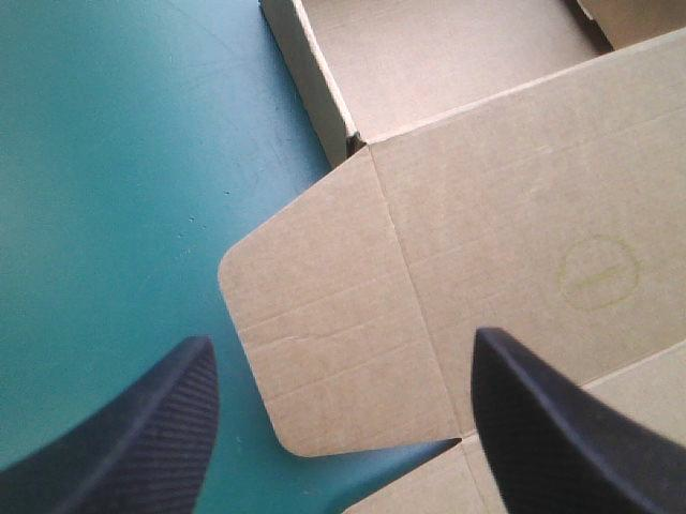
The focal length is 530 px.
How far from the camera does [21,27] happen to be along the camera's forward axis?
0.409 m

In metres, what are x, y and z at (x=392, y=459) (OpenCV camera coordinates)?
(0.032, 0.138, 0.320)

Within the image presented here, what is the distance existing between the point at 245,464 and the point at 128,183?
0.664 ft

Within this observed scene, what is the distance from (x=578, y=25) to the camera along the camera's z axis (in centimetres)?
41.4

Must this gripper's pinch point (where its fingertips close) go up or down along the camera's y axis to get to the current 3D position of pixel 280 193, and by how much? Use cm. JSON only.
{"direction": "up", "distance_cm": 5.8}

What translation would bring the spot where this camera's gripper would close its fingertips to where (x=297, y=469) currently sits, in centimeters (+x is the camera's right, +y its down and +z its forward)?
(-2.6, 11.1, 19.8)

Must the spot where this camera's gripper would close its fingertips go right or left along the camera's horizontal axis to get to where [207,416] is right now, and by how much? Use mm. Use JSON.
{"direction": "left", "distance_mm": 29}

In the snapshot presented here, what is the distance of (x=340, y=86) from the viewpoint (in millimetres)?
396

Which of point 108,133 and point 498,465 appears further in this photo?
point 108,133

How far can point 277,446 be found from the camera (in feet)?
1.053

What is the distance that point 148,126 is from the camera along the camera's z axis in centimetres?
38.5

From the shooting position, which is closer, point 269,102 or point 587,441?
point 587,441

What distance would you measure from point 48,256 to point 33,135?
93 millimetres

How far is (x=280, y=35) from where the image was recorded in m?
0.388

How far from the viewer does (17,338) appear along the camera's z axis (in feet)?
1.112

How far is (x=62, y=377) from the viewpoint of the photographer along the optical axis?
33.2 centimetres

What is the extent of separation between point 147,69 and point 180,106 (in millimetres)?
41

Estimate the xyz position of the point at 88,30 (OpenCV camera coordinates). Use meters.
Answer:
(-0.191, -0.153, 0.409)

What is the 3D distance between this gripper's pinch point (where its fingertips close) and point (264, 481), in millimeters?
233

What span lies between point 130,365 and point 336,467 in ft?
0.466

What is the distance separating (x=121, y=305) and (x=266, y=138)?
150 mm

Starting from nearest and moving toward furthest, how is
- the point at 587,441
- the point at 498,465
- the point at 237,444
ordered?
the point at 587,441 → the point at 498,465 → the point at 237,444

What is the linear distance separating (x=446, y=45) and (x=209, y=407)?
36.1 cm

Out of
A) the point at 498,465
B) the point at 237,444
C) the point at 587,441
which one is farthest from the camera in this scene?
the point at 237,444

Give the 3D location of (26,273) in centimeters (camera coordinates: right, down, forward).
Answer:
(-20.5, 2.8, 35.2)

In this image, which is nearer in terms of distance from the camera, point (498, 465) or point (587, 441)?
point (587, 441)

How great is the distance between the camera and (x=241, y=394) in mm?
330
